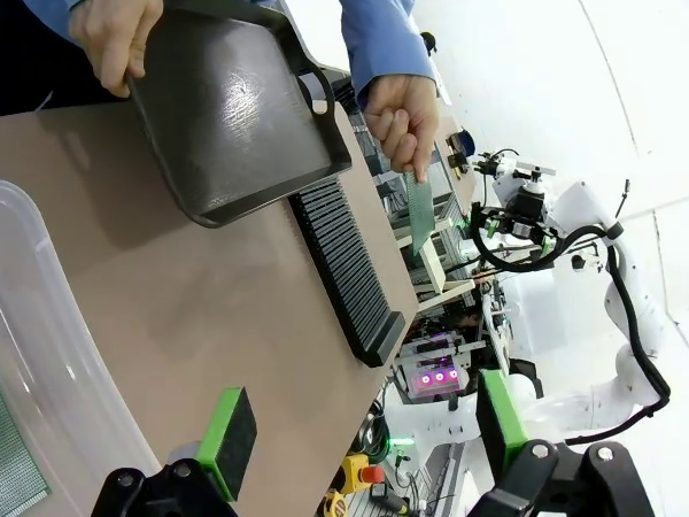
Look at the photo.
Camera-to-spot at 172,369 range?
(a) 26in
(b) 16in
b
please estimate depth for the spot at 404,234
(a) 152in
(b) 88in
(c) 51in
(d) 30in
b
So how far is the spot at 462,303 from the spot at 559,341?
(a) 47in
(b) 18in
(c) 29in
c
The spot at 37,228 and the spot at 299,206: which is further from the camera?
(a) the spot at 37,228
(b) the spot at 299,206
b
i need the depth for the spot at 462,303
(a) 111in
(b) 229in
a
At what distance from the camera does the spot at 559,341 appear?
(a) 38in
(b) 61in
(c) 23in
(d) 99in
d
